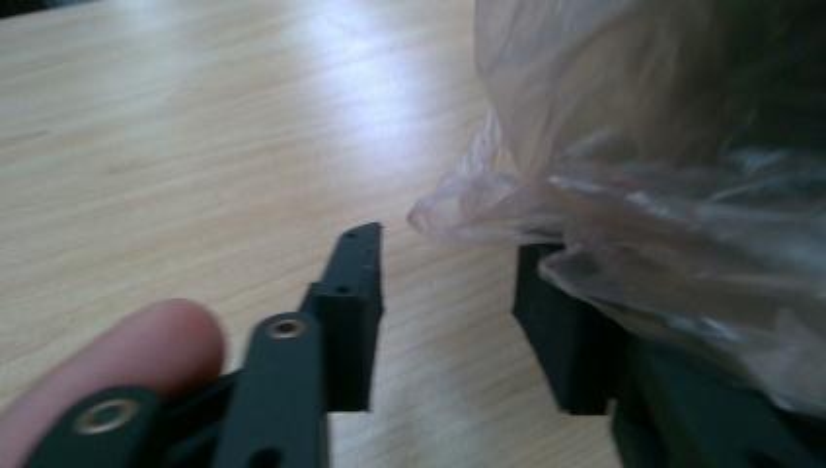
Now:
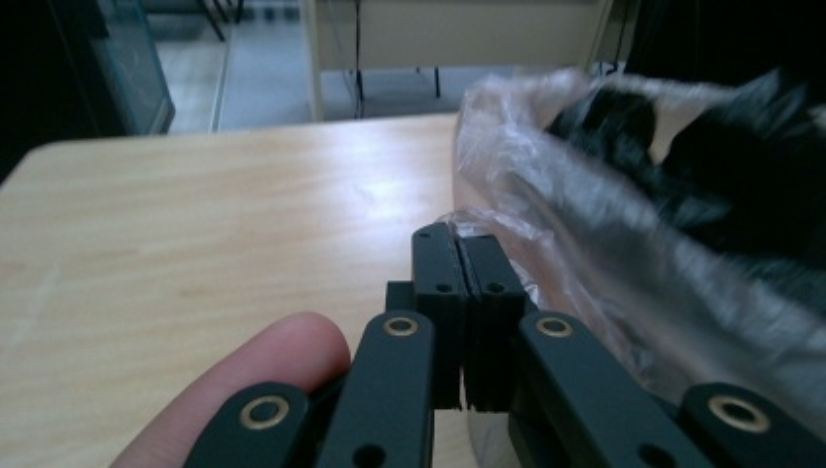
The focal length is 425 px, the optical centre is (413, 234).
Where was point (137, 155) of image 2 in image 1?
[45, 27]
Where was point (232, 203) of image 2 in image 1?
[172, 62]
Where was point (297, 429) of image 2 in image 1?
on the gripper
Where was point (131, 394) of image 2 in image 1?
[44, 300]
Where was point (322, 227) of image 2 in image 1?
[291, 69]
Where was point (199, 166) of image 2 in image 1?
[127, 29]
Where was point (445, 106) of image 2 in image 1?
out of view
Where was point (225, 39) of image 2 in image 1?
out of view
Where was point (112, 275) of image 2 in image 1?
[16, 163]
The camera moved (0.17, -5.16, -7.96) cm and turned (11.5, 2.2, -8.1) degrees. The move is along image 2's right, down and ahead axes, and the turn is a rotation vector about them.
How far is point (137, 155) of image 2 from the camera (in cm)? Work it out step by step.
In image 1: (45, 27)
Lens distortion: small
Corrected for the turn = (45, 27) rotated by (-11.5, -2.2, 8.1) degrees = (74, 73)
Disparity in y = 73 - 155 = -82 px
Pixels from centre = 73 - 234 = -161 px
Depth = (focal length * move down - pixels from centre * move ahead) / disparity = (425 * (-5.16) - (-161) * (-7.96)) / (-82) = (-2193 - 1281.56) / (-82) = -3474.56 / (-82) = 42.4 cm
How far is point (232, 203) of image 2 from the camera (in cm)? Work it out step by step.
In image 1: (172, 62)
Lens distortion: small
Corrected for the turn = (172, 62) rotated by (-11.5, -2.2, 8.1) degrees = (187, 121)
Disparity in y = 121 - 203 = -82 px
Pixels from centre = 121 - 234 = -113 px
Depth = (focal length * move down - pixels from centre * move ahead) / disparity = (425 * (-5.16) - (-113) * (-7.96)) / (-82) = (-2193 - 899.48) / (-82) = -3092.48 / (-82) = 37.7 cm
